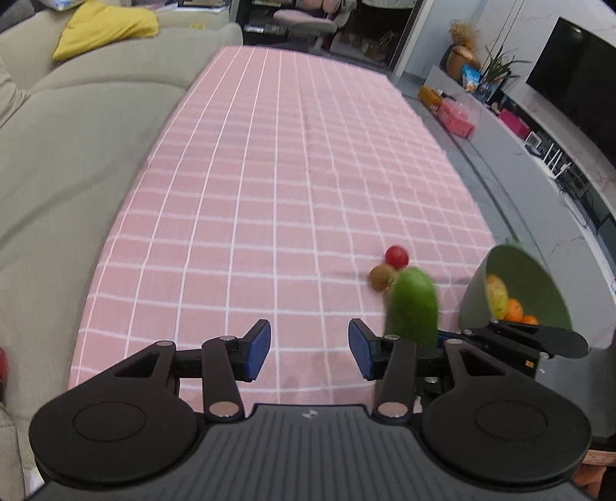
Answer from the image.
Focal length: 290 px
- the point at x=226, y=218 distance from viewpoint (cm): 33.3
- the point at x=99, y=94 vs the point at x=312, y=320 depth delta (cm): 17.2
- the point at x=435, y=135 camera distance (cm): 171.2
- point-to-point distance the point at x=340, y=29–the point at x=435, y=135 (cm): 117.3
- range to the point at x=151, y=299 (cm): 25.2
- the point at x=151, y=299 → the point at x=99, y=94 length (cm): 57.8
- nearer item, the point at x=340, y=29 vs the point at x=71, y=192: point at x=71, y=192
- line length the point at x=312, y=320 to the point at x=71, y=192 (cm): 38.1
